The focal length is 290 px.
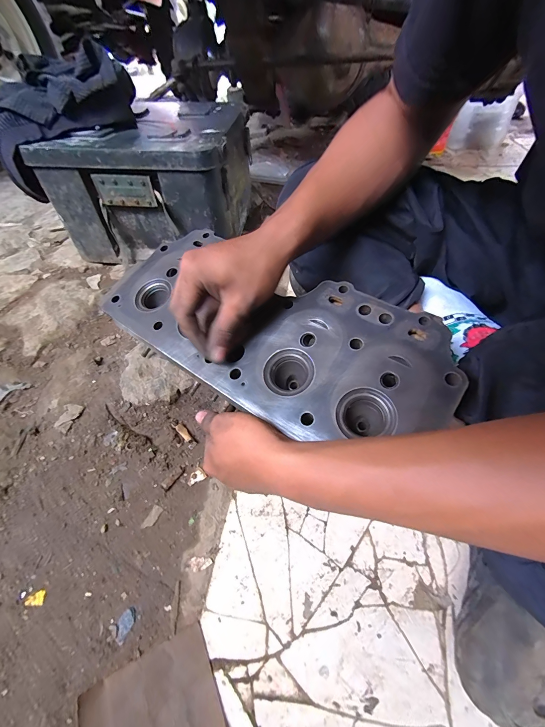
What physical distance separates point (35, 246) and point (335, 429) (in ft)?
3.112

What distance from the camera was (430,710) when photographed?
222 millimetres

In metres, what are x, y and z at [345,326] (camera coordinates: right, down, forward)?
(0.074, -0.038, 0.297)

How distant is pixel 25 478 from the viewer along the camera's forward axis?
0.346 meters

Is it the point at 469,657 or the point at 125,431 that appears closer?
the point at 469,657

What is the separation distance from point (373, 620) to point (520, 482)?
0.690ft

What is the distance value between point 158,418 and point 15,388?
22.8 cm

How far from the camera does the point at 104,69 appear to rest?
1.782 feet

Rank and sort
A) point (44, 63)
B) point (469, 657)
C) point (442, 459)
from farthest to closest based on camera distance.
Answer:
point (44, 63) → point (469, 657) → point (442, 459)

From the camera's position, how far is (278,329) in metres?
0.312

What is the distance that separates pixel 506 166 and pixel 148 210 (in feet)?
4.287

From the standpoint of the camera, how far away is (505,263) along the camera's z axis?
37.0 centimetres

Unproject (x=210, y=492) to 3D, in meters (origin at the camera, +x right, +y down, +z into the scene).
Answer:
(-0.071, 0.146, 0.331)

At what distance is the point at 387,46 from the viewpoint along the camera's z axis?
2.676 ft

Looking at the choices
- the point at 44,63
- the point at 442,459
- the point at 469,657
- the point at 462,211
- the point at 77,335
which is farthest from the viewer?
the point at 44,63

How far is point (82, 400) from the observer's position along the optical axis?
41.0cm

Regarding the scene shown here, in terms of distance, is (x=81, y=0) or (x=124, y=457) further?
(x=81, y=0)

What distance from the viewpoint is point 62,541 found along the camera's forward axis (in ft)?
0.998

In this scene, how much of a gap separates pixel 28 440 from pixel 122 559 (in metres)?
0.209

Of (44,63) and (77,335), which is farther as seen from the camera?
(44,63)

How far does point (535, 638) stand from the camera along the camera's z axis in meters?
0.179

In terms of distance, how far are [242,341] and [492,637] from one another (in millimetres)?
296

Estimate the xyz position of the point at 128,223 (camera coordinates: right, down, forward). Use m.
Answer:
(-0.307, -0.298, 0.620)
